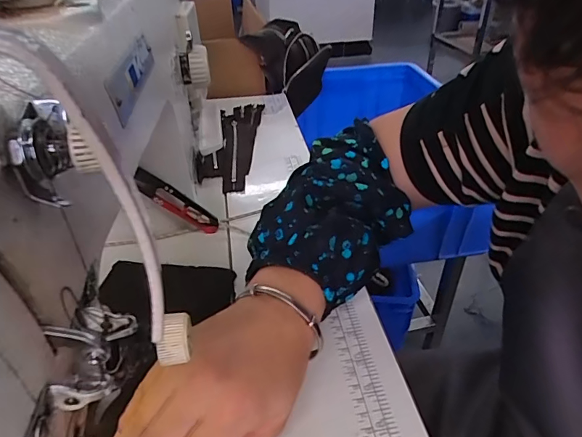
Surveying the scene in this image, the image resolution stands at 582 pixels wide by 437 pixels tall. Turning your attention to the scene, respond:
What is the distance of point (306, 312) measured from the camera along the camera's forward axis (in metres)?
0.281

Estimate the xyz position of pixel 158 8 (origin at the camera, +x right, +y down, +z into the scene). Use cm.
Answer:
(-15.0, -23.8, 48.3)

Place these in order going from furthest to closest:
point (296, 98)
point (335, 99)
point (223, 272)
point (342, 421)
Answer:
point (335, 99) → point (296, 98) → point (223, 272) → point (342, 421)

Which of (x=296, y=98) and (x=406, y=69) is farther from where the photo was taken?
(x=406, y=69)

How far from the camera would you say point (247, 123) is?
0.621m

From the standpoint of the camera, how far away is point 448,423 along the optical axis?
434mm

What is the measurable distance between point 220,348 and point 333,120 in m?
0.871

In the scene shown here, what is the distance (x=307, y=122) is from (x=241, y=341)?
2.680 ft

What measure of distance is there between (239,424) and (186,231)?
0.791 ft

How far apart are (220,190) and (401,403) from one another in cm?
30.0

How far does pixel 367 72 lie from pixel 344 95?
0.251 feet

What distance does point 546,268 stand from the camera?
284 millimetres

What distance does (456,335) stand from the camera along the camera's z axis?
118.8 centimetres

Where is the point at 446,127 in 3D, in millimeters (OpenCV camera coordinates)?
(123, -72, 337)

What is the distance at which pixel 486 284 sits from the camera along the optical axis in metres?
1.285

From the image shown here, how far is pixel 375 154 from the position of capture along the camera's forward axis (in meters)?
0.378

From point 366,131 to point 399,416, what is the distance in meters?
0.245

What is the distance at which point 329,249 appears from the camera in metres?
0.307

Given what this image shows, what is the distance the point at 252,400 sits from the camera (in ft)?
0.728

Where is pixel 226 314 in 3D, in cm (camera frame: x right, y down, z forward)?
(-4.1, 6.1, 27.2)

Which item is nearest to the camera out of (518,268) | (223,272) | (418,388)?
(518,268)

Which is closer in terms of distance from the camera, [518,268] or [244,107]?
[518,268]

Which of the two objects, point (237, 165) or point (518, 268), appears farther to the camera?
point (237, 165)
